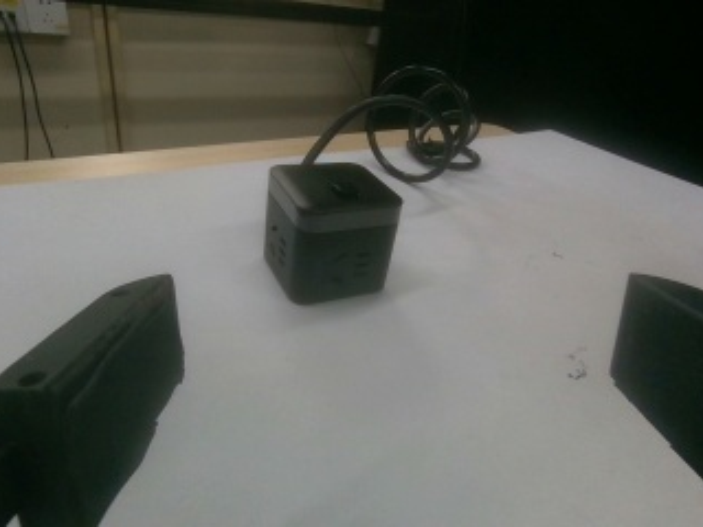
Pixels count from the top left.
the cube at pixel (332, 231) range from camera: 23.8 centimetres
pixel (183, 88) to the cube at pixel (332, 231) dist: 140.3 centimetres
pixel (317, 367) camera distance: 21.8 centimetres
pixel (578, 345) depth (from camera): 26.2 centimetres
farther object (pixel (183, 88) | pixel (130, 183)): pixel (183, 88)
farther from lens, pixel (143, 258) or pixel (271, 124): pixel (271, 124)
